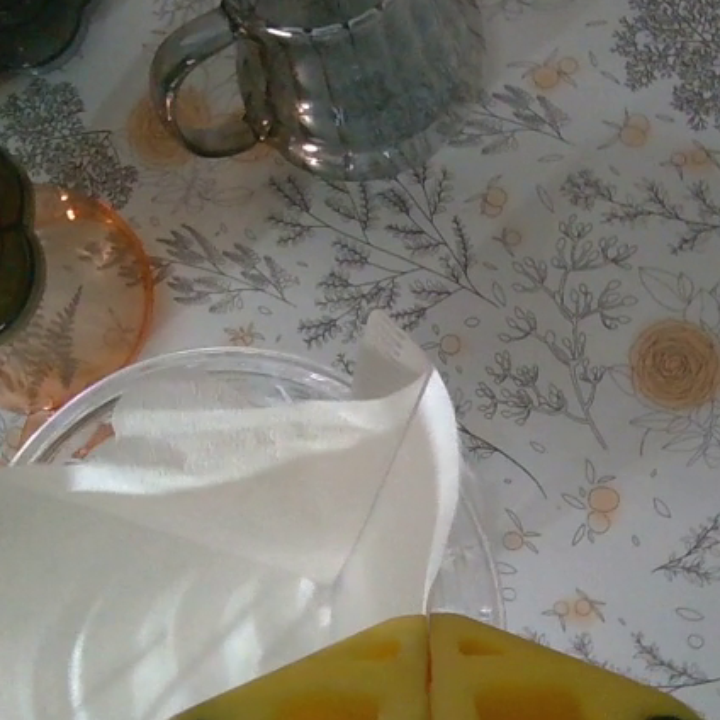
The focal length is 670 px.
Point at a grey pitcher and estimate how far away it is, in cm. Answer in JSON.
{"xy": [355, 75], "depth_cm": 23.8}
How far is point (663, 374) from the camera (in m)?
0.285
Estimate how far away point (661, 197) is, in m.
0.291
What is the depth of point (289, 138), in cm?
27.9
